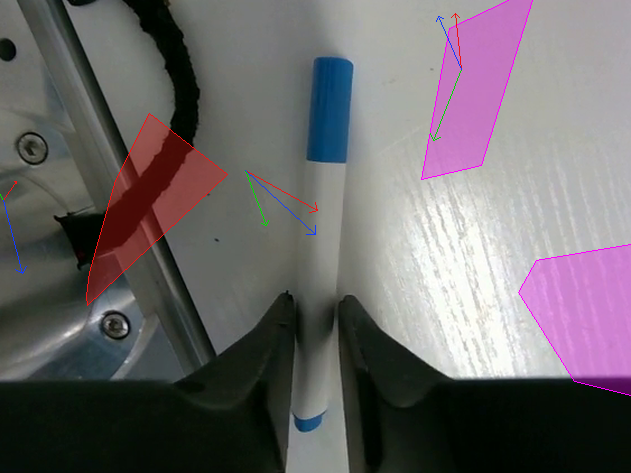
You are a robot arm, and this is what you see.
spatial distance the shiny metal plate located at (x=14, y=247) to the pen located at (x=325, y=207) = 9 centimeters
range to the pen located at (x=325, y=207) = 13 centimeters
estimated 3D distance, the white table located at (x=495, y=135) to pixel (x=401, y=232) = 4 centimeters
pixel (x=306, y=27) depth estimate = 13 centimeters
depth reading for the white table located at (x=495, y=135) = 14 centimeters
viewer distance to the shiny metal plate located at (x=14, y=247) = 12 centimeters
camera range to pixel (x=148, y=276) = 15 centimeters
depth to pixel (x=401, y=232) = 14 centimeters
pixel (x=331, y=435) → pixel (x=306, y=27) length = 14 centimeters
